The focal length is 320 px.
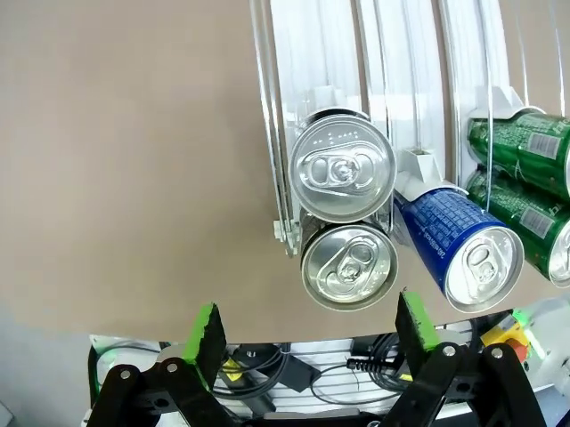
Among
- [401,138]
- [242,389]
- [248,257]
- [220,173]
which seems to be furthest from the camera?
[242,389]

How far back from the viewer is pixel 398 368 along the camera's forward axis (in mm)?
476

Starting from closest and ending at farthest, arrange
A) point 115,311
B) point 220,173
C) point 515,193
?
point 515,193
point 220,173
point 115,311

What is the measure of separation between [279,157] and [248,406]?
19.74 inches

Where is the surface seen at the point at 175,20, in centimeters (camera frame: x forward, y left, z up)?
(23.4, 9.4, 17.1)

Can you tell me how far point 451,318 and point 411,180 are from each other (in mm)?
193

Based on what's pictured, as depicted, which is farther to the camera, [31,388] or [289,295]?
[31,388]

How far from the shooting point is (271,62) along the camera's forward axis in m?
0.242

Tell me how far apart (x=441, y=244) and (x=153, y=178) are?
246 millimetres

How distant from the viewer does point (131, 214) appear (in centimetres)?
29.7

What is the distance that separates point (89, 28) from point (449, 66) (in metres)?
0.335

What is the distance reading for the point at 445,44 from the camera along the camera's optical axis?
0.735 feet

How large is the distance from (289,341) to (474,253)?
0.803ft

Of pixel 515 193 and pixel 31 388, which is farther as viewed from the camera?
pixel 31 388

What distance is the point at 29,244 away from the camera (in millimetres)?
320

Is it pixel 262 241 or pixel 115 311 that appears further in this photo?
pixel 115 311

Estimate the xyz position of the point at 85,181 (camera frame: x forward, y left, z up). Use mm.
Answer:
(288, 204, 36)

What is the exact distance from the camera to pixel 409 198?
0.686 ft

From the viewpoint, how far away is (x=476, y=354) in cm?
9.0

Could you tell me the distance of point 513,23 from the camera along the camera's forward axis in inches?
8.38

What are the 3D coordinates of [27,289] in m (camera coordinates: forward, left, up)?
(0.347, 0.364, -0.103)

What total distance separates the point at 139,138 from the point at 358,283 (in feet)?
0.749

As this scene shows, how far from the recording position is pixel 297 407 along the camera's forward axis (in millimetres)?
579
